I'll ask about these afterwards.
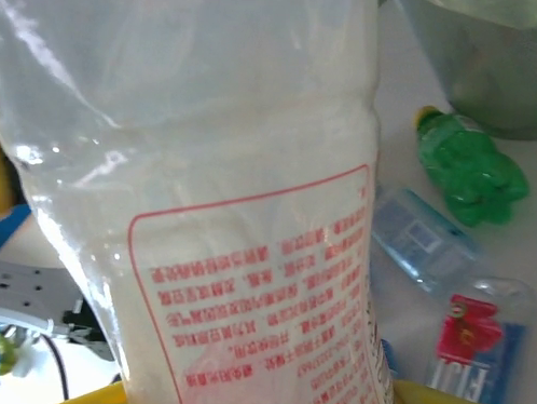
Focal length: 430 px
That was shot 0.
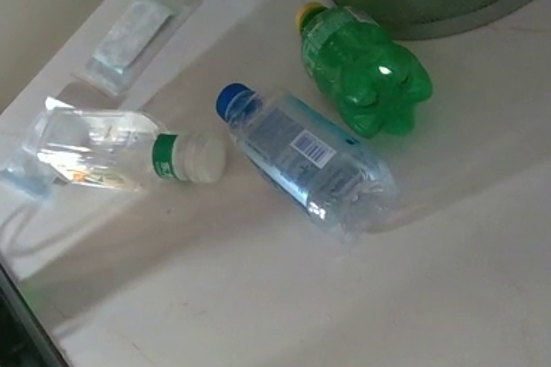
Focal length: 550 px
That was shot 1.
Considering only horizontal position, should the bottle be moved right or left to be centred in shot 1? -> Left.
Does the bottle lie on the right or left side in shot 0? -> Right.
